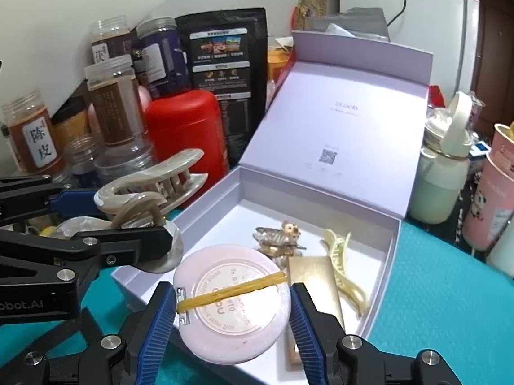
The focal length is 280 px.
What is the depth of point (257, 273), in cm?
11.6
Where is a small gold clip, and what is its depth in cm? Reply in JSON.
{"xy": [278, 238], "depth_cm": 29.5}
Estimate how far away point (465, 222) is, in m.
0.311
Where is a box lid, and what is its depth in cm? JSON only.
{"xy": [345, 124], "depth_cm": 32.6}
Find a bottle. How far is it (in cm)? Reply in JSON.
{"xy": [442, 183], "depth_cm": 28.3}
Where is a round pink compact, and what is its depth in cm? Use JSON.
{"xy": [233, 303], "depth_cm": 10.8}
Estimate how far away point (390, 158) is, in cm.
28.8
